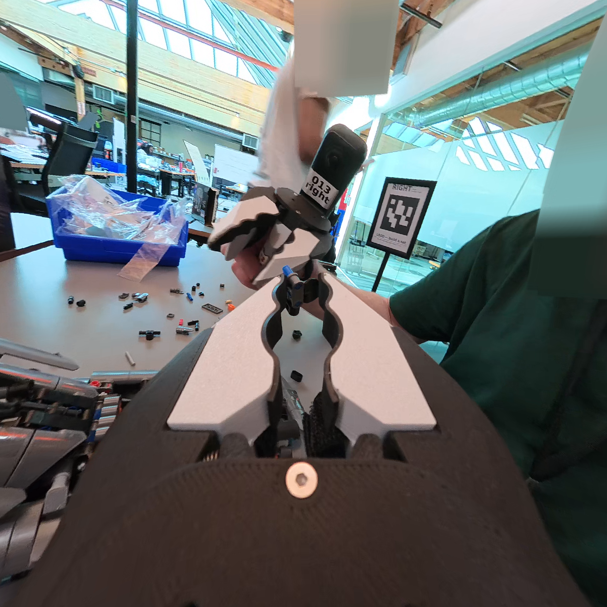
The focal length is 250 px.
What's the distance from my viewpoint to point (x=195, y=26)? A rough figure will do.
Roughly 188 in

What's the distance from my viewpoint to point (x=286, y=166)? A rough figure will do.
Roughly 35 in

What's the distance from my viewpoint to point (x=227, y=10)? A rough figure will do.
Roughly 165 in

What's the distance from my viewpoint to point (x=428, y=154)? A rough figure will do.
Roughly 109 in

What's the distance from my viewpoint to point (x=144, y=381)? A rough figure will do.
Roughly 8 in

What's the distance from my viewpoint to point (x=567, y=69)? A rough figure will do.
Roughly 83 in

